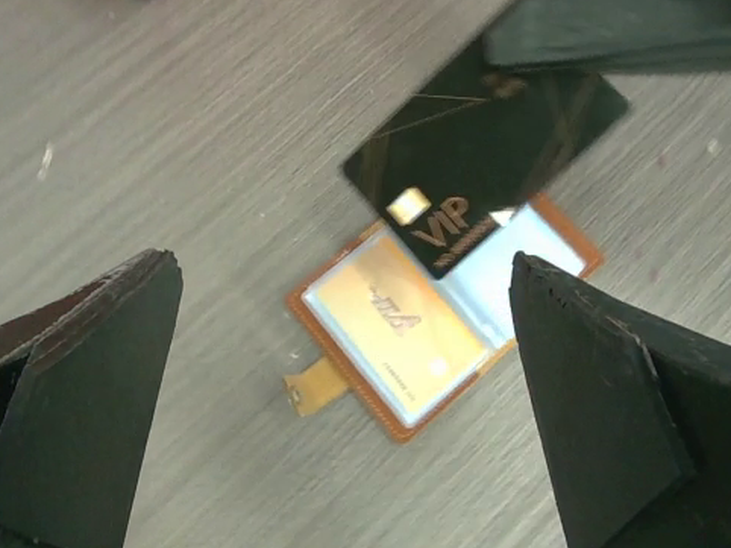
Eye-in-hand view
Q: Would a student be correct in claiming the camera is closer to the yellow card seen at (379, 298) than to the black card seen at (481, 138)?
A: No.
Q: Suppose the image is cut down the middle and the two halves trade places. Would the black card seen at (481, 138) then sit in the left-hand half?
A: Yes.
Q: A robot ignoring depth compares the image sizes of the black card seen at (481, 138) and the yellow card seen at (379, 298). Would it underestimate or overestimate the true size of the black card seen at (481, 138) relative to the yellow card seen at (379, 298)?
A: Overestimate.
